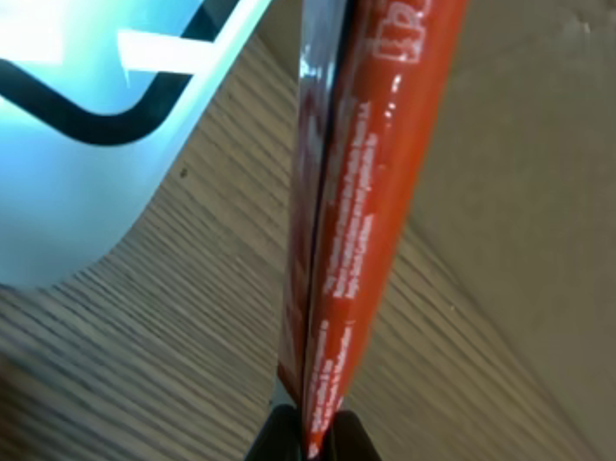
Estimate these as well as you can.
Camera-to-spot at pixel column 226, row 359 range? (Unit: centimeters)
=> 20.5 centimeters.
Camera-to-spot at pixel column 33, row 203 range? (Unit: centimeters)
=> 11.8 centimeters.
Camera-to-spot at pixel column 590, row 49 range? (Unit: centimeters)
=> 18.9 centimeters.
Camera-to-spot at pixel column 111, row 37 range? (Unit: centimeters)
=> 11.7 centimeters.
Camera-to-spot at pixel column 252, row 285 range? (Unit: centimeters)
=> 21.7 centimeters.
